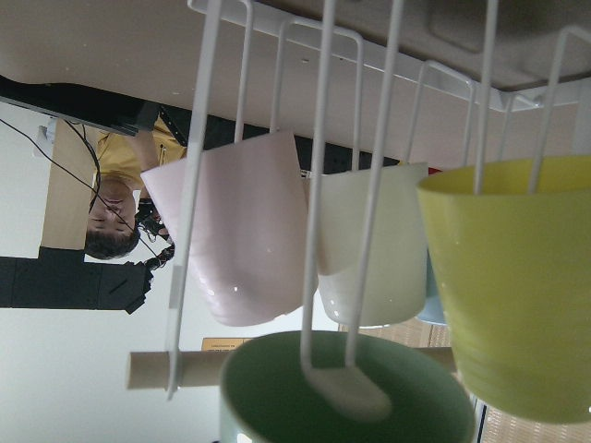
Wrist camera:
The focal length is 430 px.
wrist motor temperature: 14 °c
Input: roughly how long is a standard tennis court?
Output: about 24 metres
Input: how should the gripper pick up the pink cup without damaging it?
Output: grip it gently by the sides
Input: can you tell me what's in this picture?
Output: several pastel-coloured cups sit among white wire prongs, with a person in a yellow top in the background who appears upside down.
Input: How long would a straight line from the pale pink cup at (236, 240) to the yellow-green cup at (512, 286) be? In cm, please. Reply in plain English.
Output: Estimated: 10.6 cm.
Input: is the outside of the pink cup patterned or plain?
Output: it's plain and smooth, with a bit of shine.
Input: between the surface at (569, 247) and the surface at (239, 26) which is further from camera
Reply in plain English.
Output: The surface at (239, 26) is further.
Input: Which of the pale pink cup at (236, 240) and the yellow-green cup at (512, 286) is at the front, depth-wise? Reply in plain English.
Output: The yellow-green cup sits closer.
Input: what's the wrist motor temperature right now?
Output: the wrist motor is at 14 °c.
